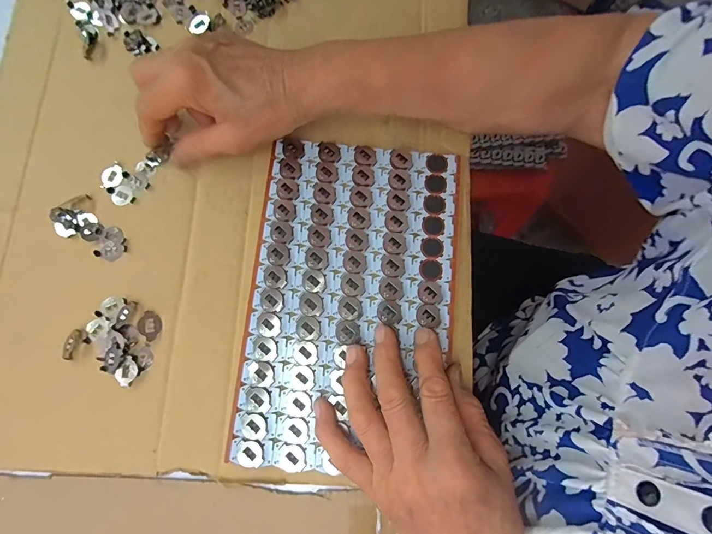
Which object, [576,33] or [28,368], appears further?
[28,368]

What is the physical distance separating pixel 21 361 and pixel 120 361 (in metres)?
0.07

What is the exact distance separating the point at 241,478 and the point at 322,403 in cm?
7.9

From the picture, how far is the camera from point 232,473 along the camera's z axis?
266 mm

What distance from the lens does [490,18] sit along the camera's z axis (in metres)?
1.30

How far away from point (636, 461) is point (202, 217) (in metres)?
0.33

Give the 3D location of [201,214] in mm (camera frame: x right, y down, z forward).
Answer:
(-125, -42, 304)

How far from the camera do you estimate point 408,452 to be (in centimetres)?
22.4

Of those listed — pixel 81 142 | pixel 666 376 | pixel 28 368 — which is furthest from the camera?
pixel 81 142

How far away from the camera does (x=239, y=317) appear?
28.6cm

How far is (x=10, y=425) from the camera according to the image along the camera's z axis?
269 mm

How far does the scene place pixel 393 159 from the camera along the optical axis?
31.1 centimetres

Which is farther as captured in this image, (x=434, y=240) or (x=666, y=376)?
(x=434, y=240)

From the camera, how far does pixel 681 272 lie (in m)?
0.23

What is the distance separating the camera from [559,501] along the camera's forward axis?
0.773 feet

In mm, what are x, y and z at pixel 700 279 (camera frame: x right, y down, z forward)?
(198, 7, 216)

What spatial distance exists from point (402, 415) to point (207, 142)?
0.24 m

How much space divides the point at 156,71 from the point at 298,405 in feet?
0.81

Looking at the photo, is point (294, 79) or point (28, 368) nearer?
point (294, 79)

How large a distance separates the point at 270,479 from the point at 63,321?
0.642 feet

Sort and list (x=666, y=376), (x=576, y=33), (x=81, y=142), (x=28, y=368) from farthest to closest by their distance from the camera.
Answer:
(x=81, y=142)
(x=28, y=368)
(x=576, y=33)
(x=666, y=376)

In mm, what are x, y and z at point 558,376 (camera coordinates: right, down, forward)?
(151, 81, 279)

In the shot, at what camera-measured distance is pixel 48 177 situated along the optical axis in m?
0.31
